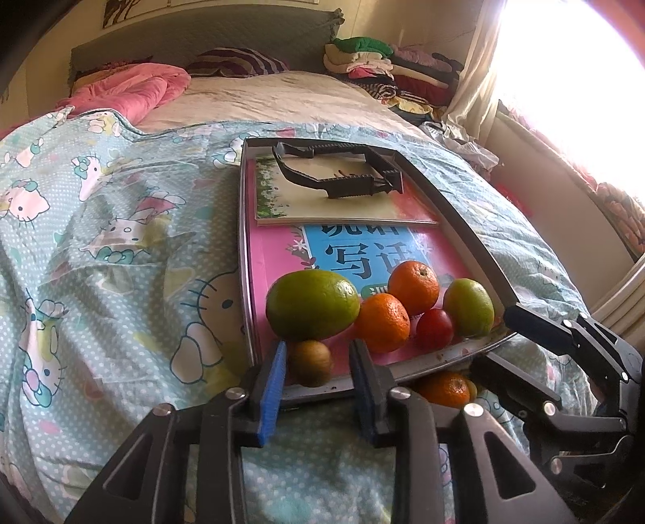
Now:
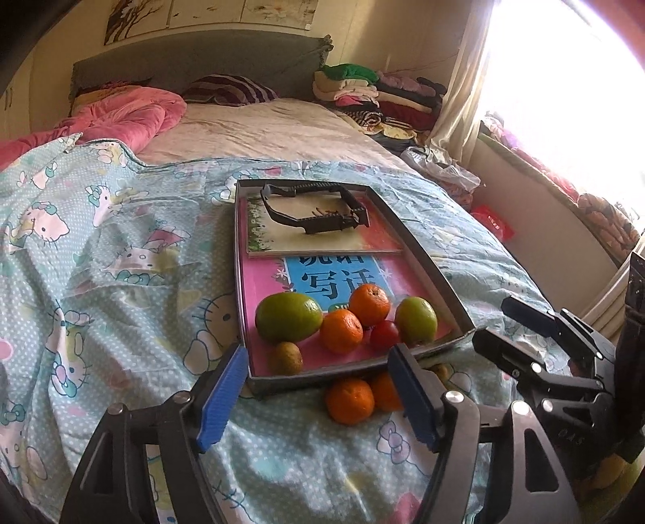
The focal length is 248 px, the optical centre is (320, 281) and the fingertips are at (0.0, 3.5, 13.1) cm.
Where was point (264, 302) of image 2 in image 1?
[279, 283]
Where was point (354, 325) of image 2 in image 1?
[401, 315]
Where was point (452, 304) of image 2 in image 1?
[502, 290]
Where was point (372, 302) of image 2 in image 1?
[421, 285]
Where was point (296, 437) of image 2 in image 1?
[322, 465]
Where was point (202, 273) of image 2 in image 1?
[197, 246]
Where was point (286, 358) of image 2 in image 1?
[311, 361]
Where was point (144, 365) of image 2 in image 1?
[119, 373]
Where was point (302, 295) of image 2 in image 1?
[330, 274]
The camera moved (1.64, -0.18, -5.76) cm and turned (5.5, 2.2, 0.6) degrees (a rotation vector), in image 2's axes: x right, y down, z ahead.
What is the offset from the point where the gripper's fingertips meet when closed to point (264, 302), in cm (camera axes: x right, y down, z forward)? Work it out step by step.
In image 1: (279, 283)
Lens distortion: small
Without the rotation = (279, 283) rotated by (-5.5, -2.2, -0.6) degrees = (269, 307)
Disparity in x = 269 - 264 = 5 px, too small to triangulate
Estimated depth ~ 19.4 cm
Right of the camera = (x - centre x) * depth / focal length = (264 - 320) * 19.4 / 248 = -4.4 cm
Down from the camera = (y - centre y) * depth / focal length = (302 - 281) * 19.4 / 248 = 1.6 cm
From the fingertips = (right, down, depth) - fingertips = (-4.4, 1.6, 19.4) - (0.0, 3.5, 13.1) = (-4.4, -1.9, 6.3) cm
Between the fingers? no
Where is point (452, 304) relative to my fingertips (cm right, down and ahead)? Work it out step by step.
In image 1: (502, 290)
Lens distortion: too large to triangulate
Estimated depth ~ 25.6 cm
Right of the camera ~ 15.3 cm
Down from the camera ~ 2.6 cm
From the fingertips = (right, down, depth) - fingertips = (15.3, 2.6, 25.6) - (0.0, 3.5, 13.1) = (15.3, -0.9, 12.5) cm
Between the fingers? no
